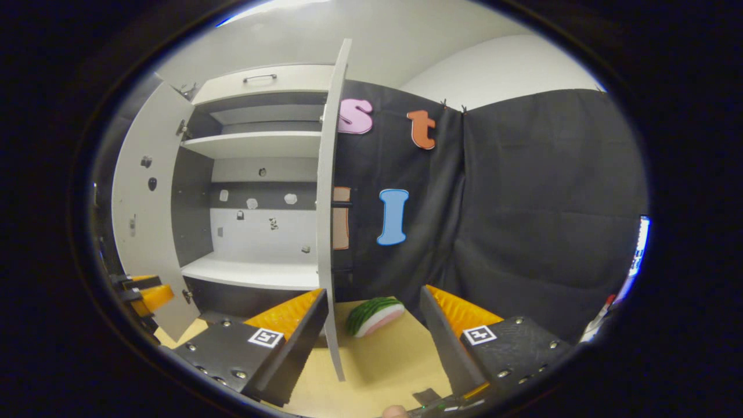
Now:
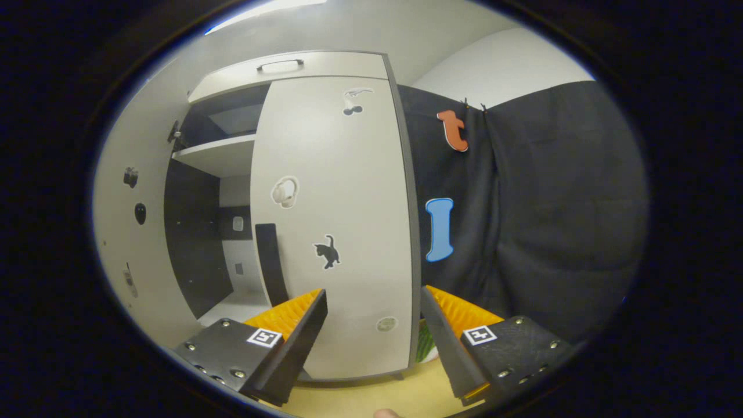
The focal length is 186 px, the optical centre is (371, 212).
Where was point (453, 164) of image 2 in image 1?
[416, 160]
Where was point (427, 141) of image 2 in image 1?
[391, 137]
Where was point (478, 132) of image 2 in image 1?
[450, 132]
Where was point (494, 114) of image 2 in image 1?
[471, 116]
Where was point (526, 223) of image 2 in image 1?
[484, 221]
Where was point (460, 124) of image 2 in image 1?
[430, 124]
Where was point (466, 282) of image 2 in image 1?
[418, 269]
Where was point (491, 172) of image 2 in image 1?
[456, 170]
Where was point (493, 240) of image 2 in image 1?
[450, 234]
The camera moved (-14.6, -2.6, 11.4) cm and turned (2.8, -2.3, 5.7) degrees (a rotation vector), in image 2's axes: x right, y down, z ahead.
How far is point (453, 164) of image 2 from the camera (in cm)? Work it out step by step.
Match in image 1: (416, 160)
Lens distortion: too large to triangulate
Depth: about 76.0 cm
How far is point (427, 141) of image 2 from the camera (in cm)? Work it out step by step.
Match in image 1: (391, 137)
Lens distortion: too large to triangulate
Depth: about 72.2 cm
